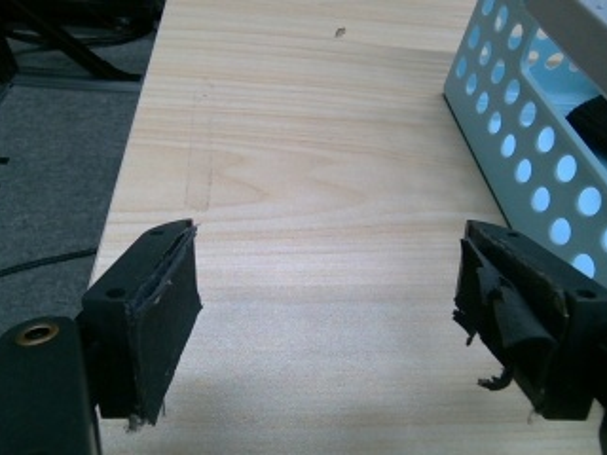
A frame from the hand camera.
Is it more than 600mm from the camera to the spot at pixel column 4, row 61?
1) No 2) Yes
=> 2)
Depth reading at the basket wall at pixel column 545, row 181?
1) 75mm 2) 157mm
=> 2)
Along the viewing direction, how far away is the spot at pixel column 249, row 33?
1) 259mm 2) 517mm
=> 1)
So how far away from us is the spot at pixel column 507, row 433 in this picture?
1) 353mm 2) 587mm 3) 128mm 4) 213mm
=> 3)
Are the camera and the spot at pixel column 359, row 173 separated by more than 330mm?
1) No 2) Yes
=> 1)
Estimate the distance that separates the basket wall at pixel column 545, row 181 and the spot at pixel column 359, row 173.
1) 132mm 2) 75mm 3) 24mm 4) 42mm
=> 2)
